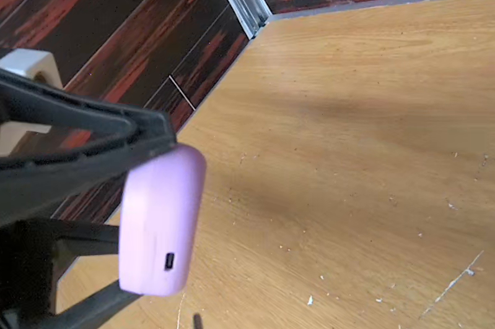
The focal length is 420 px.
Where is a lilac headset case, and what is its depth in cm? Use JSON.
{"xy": [162, 188], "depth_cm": 12.9}
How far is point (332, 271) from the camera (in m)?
0.342
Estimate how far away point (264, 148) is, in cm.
49.9
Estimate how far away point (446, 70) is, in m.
0.401
